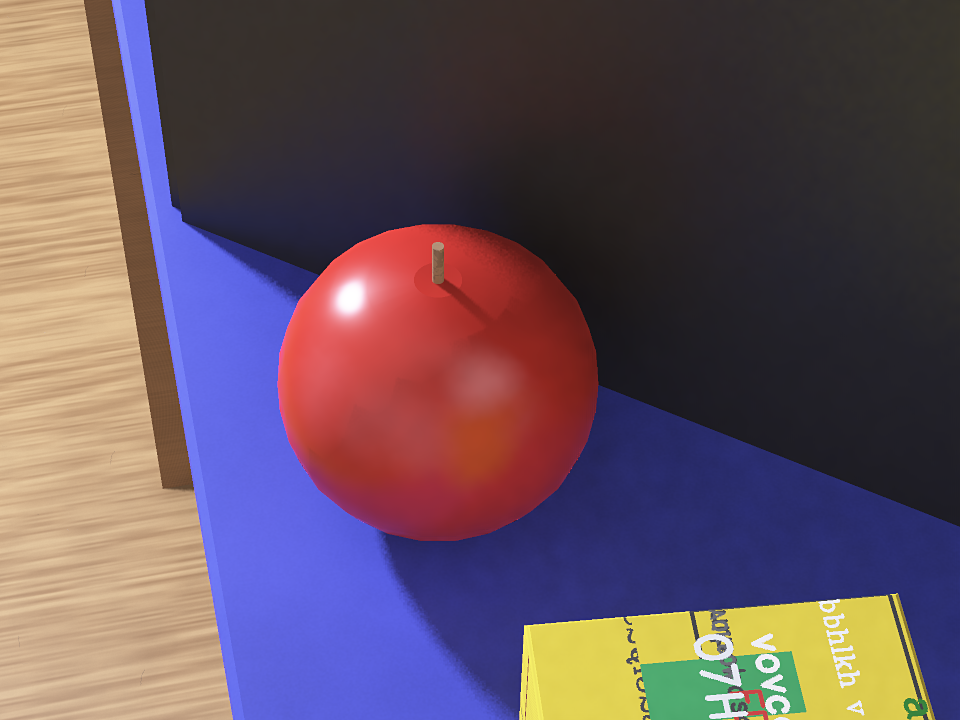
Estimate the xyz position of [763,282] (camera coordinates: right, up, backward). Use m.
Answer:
(0.062, 0.017, -0.461)

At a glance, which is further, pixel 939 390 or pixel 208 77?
pixel 208 77

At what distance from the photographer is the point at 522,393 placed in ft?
1.44

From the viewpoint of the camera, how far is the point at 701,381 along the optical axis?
0.49 meters

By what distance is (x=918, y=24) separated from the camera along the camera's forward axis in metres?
0.39

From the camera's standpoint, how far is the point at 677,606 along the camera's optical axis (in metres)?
0.47

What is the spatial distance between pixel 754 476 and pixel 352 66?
0.440 feet

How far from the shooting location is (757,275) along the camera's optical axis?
46.0cm

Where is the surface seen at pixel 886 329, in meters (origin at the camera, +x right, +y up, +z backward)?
(0.088, 0.007, -0.453)

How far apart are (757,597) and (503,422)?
7.8cm

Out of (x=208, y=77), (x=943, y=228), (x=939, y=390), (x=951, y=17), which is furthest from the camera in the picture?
(x=208, y=77)

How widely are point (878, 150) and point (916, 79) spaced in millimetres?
21

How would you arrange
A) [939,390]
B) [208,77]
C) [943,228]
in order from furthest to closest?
1. [208,77]
2. [939,390]
3. [943,228]

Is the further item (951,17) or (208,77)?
(208,77)

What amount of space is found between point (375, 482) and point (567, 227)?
0.259 ft

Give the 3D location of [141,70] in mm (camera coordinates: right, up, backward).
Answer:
(-95, 81, -587)

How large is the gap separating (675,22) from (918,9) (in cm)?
5.2

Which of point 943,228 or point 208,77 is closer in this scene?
point 943,228

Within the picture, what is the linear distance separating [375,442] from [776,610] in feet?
0.34

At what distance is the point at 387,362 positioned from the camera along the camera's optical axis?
1.430ft

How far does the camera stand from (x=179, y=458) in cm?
138.9

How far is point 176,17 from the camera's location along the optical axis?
1.619ft

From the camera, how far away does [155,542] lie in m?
1.38
